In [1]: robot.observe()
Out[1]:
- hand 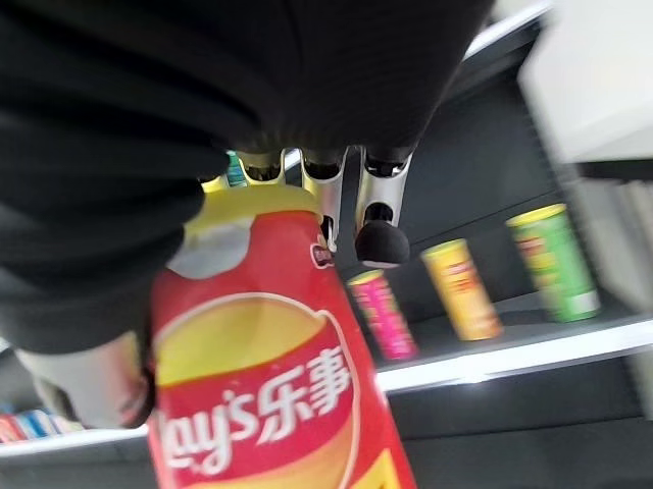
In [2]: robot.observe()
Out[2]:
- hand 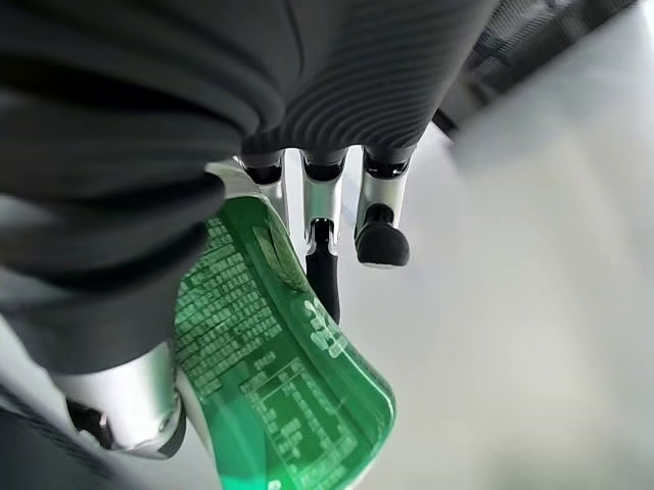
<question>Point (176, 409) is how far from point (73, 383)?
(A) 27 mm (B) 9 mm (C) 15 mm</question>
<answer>A</answer>
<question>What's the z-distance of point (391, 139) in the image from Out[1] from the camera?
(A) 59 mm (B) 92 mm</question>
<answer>B</answer>
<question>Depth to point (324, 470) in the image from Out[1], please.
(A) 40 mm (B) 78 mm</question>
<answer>B</answer>
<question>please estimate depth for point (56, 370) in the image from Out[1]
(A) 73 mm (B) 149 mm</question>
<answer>A</answer>
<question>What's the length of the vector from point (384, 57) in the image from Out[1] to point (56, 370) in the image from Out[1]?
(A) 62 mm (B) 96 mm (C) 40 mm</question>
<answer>B</answer>
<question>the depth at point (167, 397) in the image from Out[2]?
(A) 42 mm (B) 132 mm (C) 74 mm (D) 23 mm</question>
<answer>C</answer>
